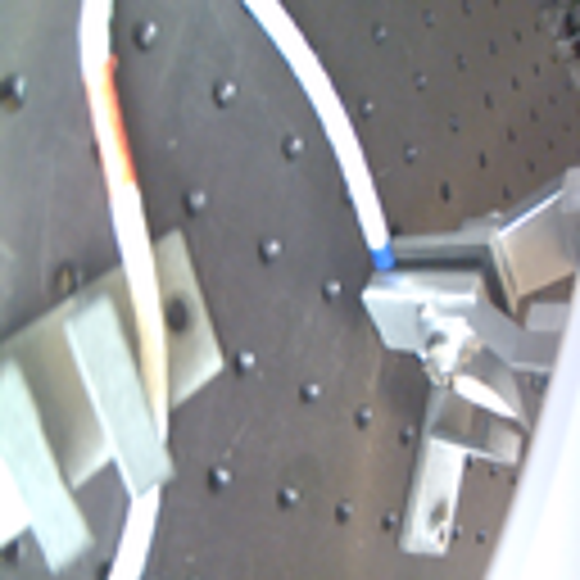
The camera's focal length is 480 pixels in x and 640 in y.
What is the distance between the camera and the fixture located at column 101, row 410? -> 7.9 centimetres.
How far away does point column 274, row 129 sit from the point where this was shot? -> 13.5 centimetres.
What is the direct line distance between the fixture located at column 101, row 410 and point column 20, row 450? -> 1.6 centimetres.
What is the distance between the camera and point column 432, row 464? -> 17.6 centimetres.
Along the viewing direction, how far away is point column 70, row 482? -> 9.8 centimetres.
